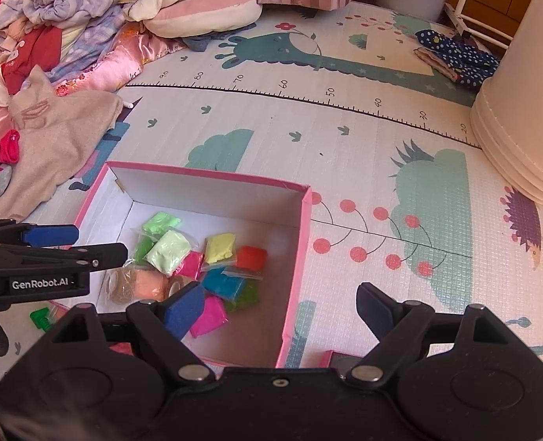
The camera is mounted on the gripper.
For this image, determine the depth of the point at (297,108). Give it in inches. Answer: Approximately 21.1 inches.
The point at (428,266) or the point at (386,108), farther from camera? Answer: The point at (386,108).
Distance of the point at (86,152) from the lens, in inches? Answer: Approximately 19.5 inches.
